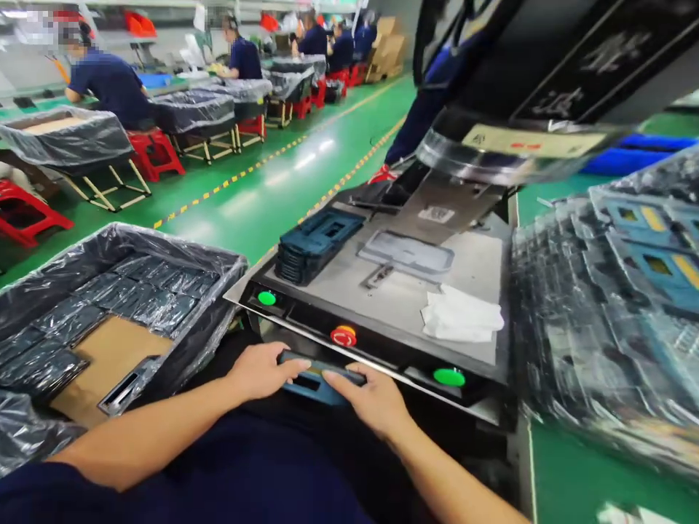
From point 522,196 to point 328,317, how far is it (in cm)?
81.4

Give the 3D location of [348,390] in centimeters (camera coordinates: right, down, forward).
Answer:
(-0.4, 22.9, 33.4)

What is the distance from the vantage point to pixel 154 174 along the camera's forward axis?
63.01 inches

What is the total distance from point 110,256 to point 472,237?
1044 mm

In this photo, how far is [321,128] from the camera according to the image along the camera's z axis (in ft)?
9.999

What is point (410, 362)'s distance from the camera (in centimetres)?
42.4

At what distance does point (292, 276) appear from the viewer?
0.386m

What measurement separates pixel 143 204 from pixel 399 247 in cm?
206.4

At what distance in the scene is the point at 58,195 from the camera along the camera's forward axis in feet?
3.905

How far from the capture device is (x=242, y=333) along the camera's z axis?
0.551 meters

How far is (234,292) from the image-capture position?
43.9cm

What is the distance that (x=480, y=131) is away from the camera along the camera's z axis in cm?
25.8

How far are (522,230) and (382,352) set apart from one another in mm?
503

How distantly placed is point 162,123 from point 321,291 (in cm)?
232.5

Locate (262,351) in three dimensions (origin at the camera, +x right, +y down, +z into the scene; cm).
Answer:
(-11.9, 17.0, 30.7)

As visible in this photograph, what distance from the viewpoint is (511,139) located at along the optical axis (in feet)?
0.843

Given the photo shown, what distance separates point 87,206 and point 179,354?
6.960ft

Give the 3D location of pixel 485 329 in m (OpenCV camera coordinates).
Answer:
(0.190, 0.136, 0.458)
